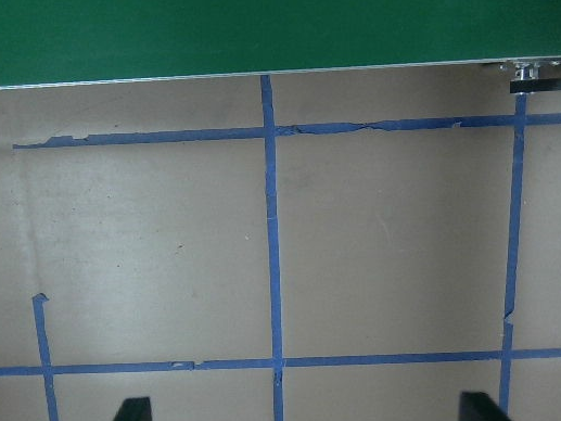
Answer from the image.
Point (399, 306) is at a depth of 51.6 centimetres.
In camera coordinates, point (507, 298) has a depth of 51.6 centimetres.
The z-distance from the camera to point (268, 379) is 52.8 centimetres.
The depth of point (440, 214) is 50.0 centimetres.
